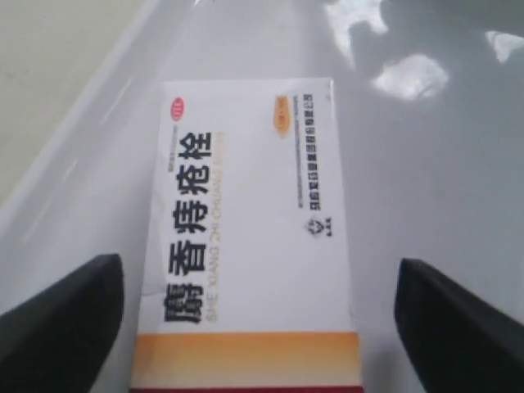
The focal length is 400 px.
> Robot, how far are your fingertips from the carton seen at x=246, y=237 in centimeters? Digits only.
1.6
